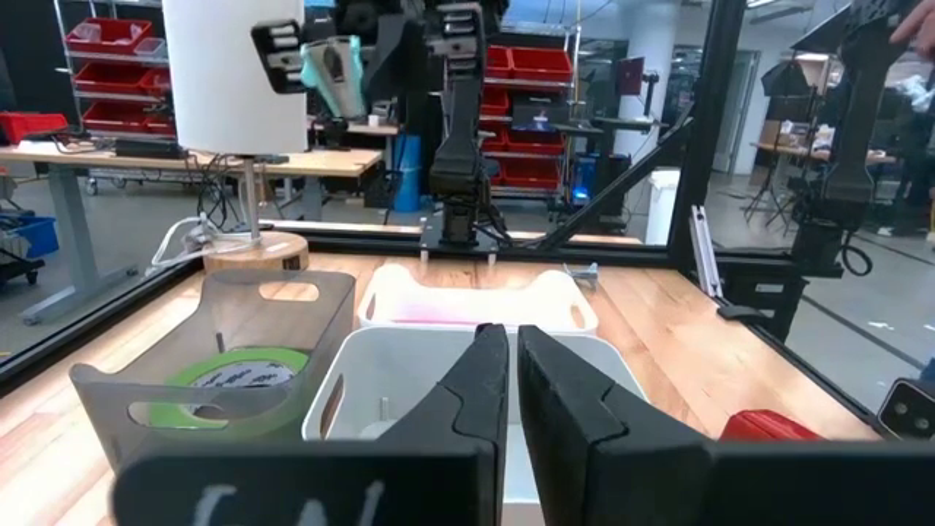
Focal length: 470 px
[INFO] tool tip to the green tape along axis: 23.9 centimetres
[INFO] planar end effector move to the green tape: 21.1 centimetres to the left, 15.4 centimetres down
